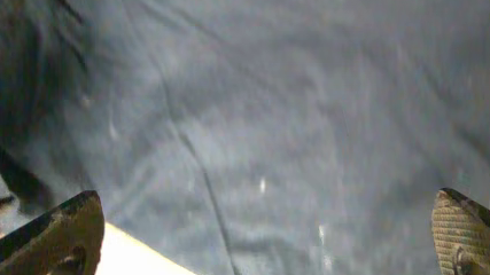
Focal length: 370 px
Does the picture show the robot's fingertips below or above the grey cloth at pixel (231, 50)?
Below.
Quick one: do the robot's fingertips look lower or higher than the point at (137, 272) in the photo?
Higher.
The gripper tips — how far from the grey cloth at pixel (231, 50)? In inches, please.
5.6 inches.
